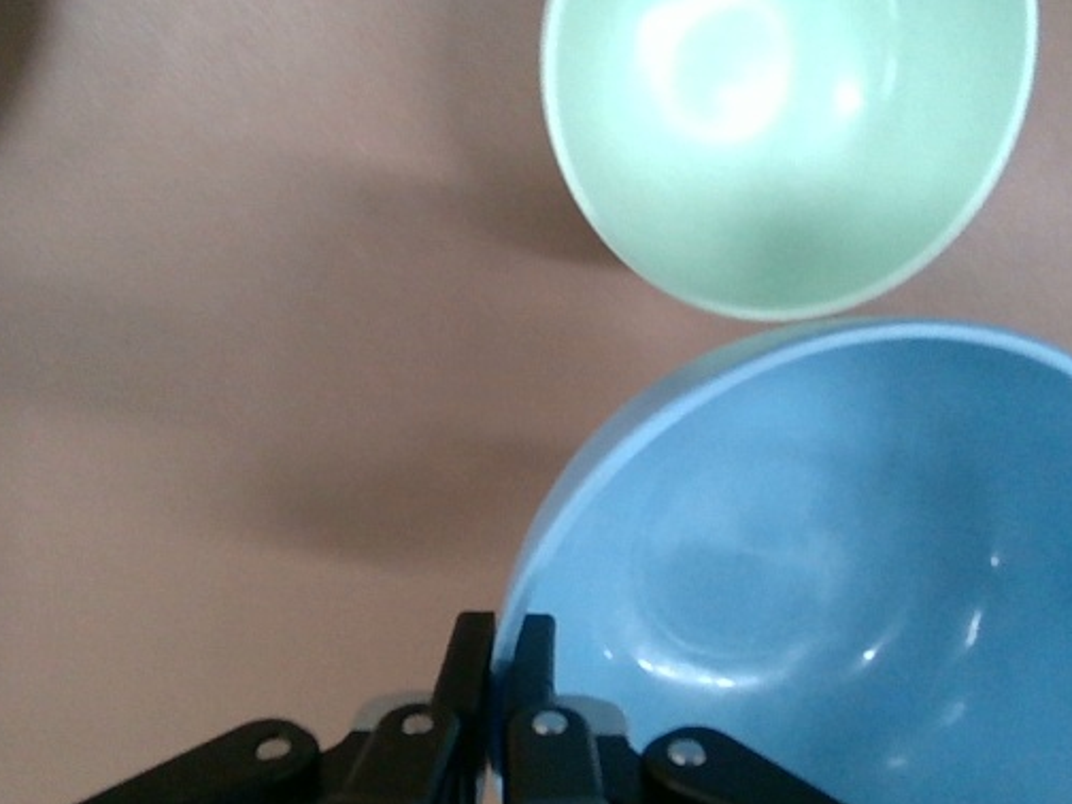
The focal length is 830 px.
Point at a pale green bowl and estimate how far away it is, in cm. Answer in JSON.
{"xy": [792, 41], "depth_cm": 25.7}
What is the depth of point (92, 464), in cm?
28.4
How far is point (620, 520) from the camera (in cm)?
17.7
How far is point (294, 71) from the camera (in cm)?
25.3
